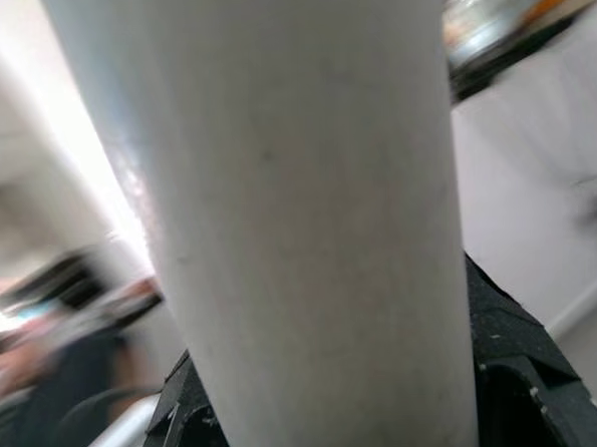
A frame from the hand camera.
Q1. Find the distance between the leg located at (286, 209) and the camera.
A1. 51 mm

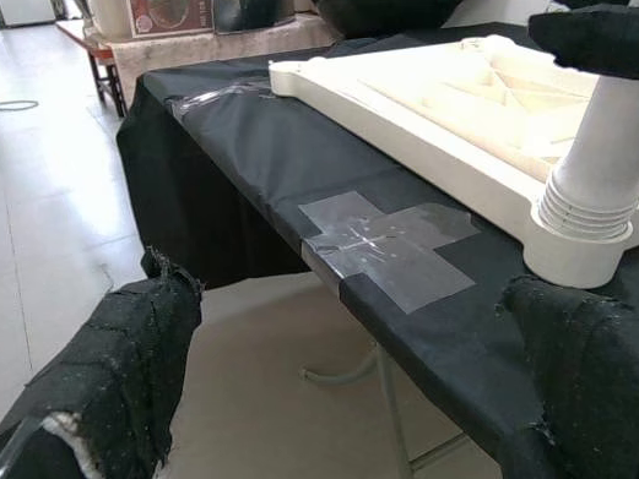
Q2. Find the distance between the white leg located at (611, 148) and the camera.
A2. 267 mm

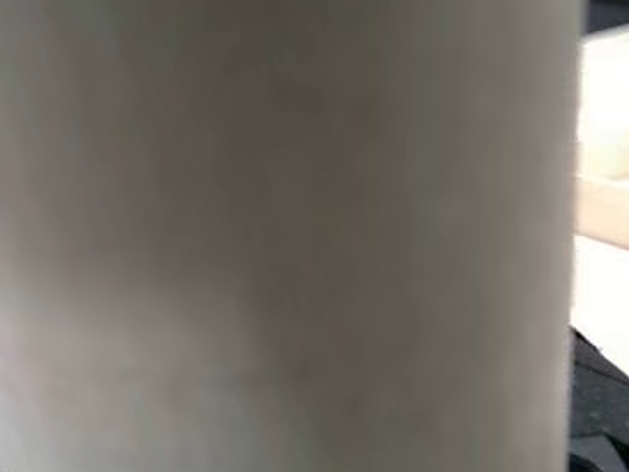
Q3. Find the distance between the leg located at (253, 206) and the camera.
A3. 46 mm

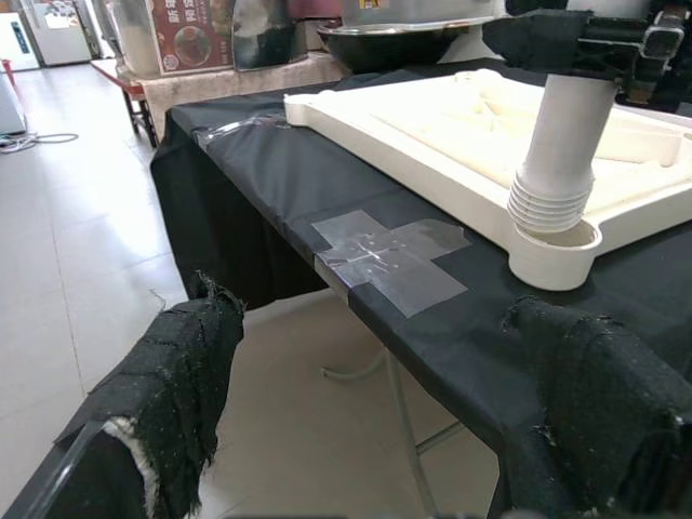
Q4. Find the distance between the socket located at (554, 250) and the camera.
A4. 297 mm

